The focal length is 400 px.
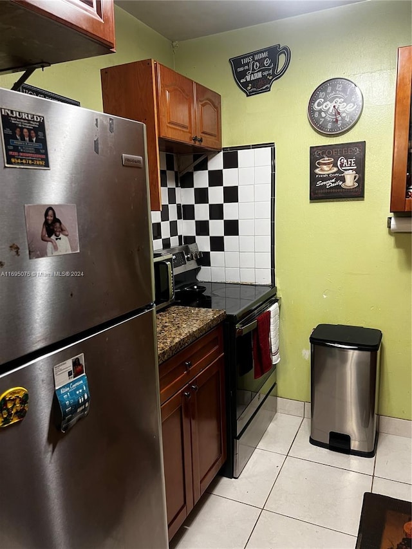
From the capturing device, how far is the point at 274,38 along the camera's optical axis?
8.09ft

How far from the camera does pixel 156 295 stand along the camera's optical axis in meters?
1.94

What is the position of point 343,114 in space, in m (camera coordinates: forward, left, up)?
(2.35, -0.81, 0.94)

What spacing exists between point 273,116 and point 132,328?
6.34 ft

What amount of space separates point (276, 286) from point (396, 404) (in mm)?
1054

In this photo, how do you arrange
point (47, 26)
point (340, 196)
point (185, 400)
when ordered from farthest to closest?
point (340, 196)
point (185, 400)
point (47, 26)

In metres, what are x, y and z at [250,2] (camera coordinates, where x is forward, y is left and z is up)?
(2.22, -0.24, 1.51)

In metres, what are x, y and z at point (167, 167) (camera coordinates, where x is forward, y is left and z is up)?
(2.69, 0.26, 0.73)

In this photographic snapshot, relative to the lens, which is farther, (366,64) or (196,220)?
(196,220)

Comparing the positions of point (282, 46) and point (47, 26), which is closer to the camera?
point (47, 26)

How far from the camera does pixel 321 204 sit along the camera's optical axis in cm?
250

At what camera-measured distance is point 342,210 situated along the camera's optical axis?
2.46m

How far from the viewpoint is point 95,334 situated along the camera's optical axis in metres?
1.01

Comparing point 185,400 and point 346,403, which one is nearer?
point 185,400

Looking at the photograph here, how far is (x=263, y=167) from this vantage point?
262cm

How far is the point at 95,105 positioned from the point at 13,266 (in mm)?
1562

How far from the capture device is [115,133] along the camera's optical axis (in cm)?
103

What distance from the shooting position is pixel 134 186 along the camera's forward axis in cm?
112

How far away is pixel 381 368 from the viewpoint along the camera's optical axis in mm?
2518

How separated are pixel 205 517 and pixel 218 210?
1832 millimetres

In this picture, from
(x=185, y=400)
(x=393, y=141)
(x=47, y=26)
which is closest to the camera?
(x=47, y=26)

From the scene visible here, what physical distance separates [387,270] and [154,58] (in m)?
1.97

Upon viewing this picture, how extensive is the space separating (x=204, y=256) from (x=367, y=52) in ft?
5.22
